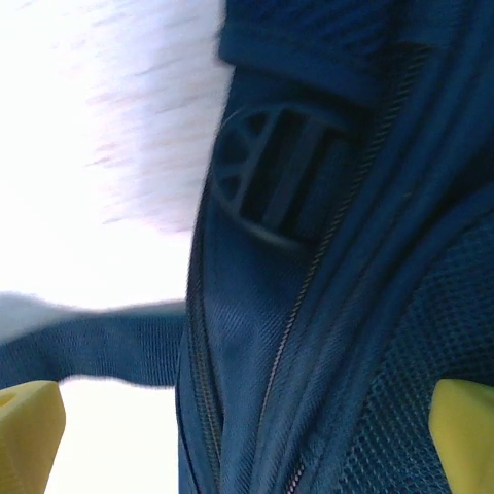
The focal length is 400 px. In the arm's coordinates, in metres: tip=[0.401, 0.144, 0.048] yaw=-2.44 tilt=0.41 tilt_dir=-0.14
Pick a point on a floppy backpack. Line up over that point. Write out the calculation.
Floppy backpack: at (403, 269)
Going straight down, the gripper lands at: (255, 381)
Error right in the image ≈ 0.033 m
Error up in the image ≈ 0.031 m
Image right, in the arm's axes = (cos(yaw), sin(yaw)) = (cos(-2.44), sin(-2.44)) = (-0.764, -0.645)
Image up, in the arm's axes = (-sin(yaw), cos(yaw)) = (0.645, -0.764)
Move = error right * image right + error up * image up = 0.033 * (-0.764, -0.645) + 0.031 * (0.645, -0.764) = (-0.005, -0.045) m
Goal = tip + move = (0.401, 0.144) + (-0.005, -0.045) = (0.396, 0.099) m
Distance to move = sqrt((-0.005)^2 + (-0.045)^2) = 0.045 m
Lined up before the move (within 0.02 m)? 0.045 >= 0.02, so no
